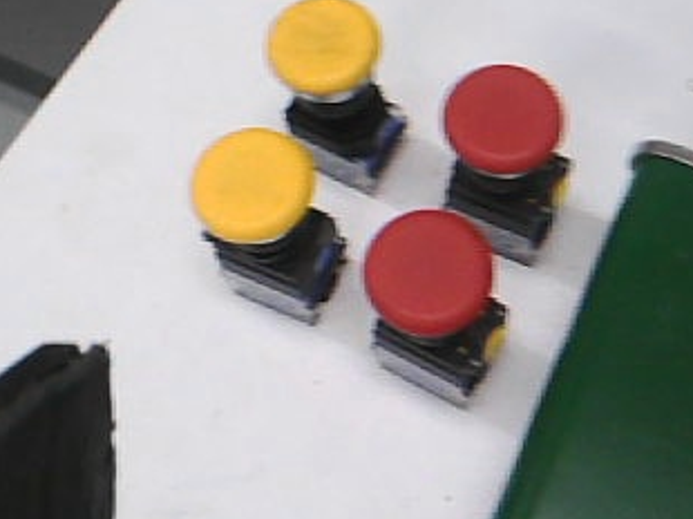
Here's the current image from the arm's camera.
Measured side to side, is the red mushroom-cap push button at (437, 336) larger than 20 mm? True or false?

True

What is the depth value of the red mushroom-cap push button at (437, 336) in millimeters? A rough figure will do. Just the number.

327

